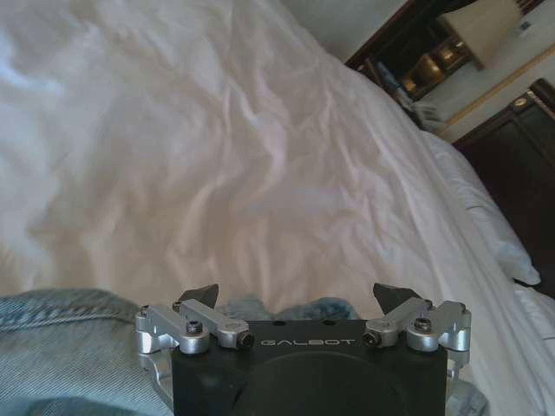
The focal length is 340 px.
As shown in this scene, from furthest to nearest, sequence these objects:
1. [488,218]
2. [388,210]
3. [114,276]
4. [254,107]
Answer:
1. [488,218]
2. [388,210]
3. [254,107]
4. [114,276]

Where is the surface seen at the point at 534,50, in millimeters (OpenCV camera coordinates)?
(1488, -938, 1976)

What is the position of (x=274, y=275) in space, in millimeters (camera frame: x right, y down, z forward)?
(-6, 84, 455)

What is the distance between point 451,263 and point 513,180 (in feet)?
4.176

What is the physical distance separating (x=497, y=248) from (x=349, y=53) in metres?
2.715

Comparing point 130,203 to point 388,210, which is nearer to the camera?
point 130,203

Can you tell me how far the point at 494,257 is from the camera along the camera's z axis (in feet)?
3.286

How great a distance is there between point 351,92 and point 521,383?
1.044 meters

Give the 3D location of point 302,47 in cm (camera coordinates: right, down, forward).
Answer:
(8.0, -55.8, 115.4)

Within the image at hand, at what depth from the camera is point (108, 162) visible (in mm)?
356

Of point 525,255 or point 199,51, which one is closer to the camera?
point 199,51

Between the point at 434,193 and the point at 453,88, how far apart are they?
1.706 meters

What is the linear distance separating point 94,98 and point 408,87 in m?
2.326

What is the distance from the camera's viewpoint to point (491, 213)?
1509mm

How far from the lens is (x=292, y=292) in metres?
0.459

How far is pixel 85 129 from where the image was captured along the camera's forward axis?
1.155 ft

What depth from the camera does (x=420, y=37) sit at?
318.8cm

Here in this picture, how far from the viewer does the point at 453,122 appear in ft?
7.252

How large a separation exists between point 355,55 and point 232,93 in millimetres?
3175

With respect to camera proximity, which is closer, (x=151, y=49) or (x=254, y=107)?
(x=151, y=49)

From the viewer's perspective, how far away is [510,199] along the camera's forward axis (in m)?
1.741

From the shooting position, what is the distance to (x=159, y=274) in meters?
0.335

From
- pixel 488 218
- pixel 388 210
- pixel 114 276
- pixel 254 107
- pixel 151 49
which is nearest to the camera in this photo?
pixel 114 276
